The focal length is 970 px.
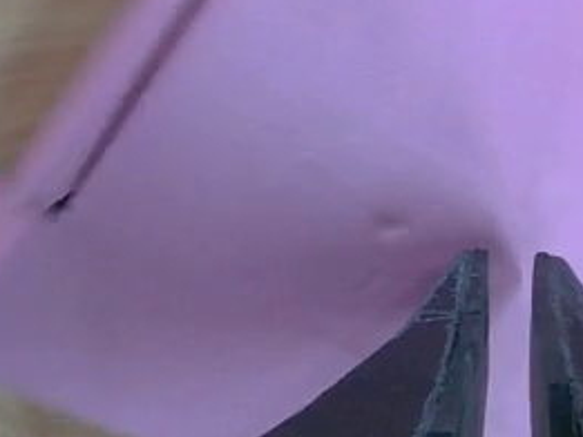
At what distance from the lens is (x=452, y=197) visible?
154mm

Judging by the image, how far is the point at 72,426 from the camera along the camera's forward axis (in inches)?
6.44

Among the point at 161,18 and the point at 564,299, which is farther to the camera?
the point at 161,18

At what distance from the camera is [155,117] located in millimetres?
141

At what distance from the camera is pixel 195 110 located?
0.14m

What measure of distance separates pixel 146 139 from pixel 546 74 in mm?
63

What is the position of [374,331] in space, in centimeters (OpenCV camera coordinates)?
(1.4, 1.8, 15.7)

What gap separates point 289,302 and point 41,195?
0.04 m

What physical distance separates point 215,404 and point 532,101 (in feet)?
0.23

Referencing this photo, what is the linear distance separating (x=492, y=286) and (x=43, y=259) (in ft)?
0.22

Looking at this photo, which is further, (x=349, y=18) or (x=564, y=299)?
(x=349, y=18)

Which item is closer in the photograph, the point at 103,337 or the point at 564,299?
the point at 564,299

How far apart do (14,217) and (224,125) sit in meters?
0.03

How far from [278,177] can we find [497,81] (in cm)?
3.8

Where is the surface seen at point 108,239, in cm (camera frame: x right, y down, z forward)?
(-2.4, 0.3, 14.3)

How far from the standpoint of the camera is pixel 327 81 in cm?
14.6

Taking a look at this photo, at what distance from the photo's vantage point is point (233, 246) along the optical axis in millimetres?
148

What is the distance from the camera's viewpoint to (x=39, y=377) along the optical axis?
0.482 feet

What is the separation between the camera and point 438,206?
15.4cm

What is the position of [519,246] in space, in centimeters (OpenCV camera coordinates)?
(3.8, 0.5, 15.9)

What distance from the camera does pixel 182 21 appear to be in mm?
146
